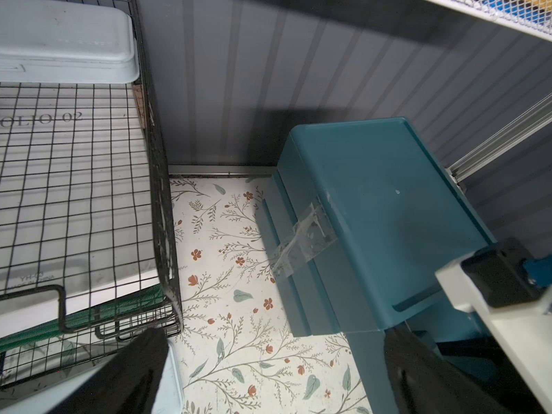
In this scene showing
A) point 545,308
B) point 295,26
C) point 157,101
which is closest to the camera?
point 545,308

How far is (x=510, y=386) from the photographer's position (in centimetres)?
14.8

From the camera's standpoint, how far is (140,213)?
0.601 feet

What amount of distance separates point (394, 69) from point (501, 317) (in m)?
0.383

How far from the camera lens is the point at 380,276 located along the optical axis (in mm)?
200

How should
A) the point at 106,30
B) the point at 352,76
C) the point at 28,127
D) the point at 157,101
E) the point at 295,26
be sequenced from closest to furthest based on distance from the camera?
the point at 28,127
the point at 106,30
the point at 295,26
the point at 157,101
the point at 352,76

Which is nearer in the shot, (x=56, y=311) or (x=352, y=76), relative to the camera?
(x=56, y=311)

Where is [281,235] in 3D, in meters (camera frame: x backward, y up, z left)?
(-0.333, -0.038, -0.008)

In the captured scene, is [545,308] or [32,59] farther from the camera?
[32,59]

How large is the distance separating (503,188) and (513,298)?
2.244 feet

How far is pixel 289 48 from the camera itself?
1.086 ft

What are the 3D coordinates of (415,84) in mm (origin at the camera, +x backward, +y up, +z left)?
(-427, 210, -254)

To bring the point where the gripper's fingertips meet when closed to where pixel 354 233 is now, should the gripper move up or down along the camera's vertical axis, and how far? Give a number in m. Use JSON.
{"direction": "up", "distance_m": 0.028}

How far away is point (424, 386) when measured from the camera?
73mm

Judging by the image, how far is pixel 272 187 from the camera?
33.4 centimetres

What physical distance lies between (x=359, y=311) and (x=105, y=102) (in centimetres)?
30.2

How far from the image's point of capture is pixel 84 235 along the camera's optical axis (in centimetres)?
16.6

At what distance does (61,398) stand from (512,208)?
941 millimetres

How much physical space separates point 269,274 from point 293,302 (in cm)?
8.0

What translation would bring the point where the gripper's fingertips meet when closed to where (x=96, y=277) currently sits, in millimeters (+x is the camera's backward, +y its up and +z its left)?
(-61, 5, 121)

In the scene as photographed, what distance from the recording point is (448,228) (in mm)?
250

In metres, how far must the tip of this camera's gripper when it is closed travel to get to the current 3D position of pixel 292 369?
0.310

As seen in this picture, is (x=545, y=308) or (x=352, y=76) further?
(x=352, y=76)

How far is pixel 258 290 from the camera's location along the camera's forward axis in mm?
387

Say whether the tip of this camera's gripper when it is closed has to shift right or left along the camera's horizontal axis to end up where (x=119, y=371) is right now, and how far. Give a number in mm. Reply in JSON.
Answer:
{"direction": "left", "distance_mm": 46}

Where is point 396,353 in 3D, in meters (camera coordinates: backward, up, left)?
(-0.088, -0.051, -0.045)

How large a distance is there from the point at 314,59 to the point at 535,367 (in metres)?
0.377
